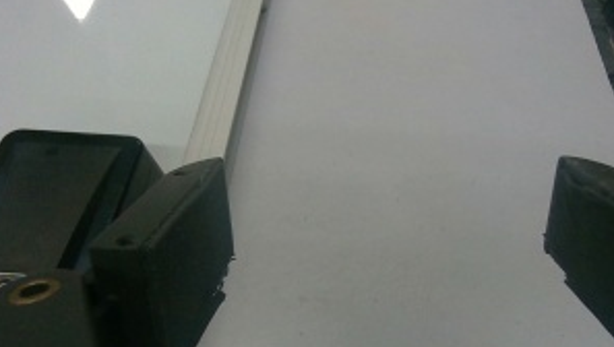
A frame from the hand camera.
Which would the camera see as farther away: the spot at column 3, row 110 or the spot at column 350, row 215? spot at column 3, row 110
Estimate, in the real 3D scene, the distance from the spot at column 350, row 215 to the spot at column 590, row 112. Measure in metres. 0.134
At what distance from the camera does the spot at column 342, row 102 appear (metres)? 0.222
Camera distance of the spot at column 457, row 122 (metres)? 0.211
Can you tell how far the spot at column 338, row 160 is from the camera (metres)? 0.203
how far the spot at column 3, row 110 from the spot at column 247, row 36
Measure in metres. 0.116
